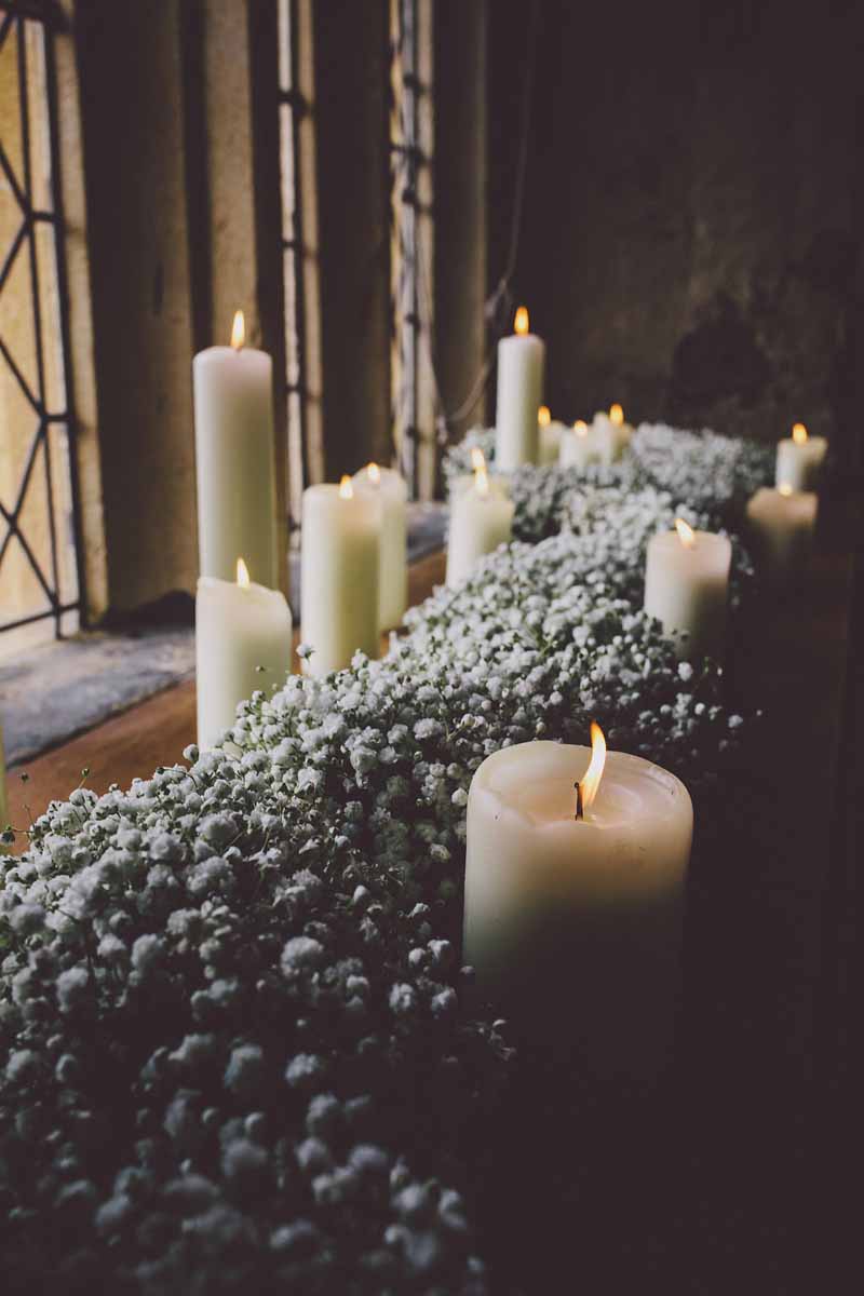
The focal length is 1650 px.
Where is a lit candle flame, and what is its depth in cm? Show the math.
Location: (592, 771)
Edges: (582, 818), (598, 725)
Apparent span = √((598 - 582)² + (818 - 725)²) = 94 px
Actual span ≈ 3.1 cm
Distance from the camera = focal length × actual span / apparent span = 1650 × 3.1 / 94 = 54.4 cm
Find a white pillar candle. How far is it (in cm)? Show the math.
Location: (578, 896)
Edges: (554, 744), (604, 1070)
Apparent span = √((604 - 554)² + (1070 - 744)²) = 330 px
Actual span ≈ 10.6 cm
Distance from the camera = focal length × actual span / apparent span = 1650 × 10.6 / 330 = 53.0 cm
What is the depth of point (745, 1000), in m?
0.615
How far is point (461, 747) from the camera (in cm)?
62.0
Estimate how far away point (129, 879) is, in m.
0.504
